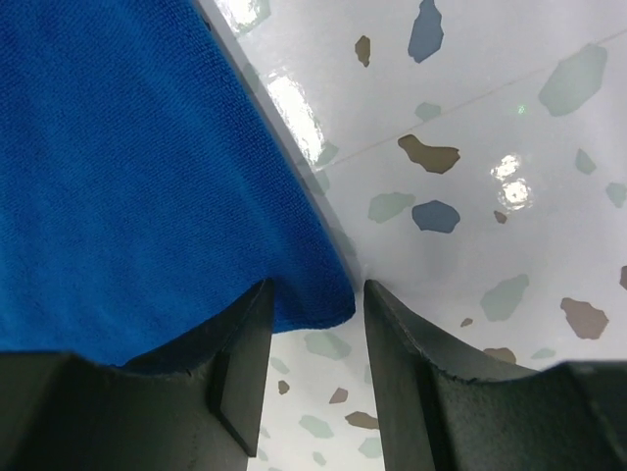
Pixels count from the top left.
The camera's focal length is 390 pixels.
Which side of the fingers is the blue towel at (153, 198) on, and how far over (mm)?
left 64
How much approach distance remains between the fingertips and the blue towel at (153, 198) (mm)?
26
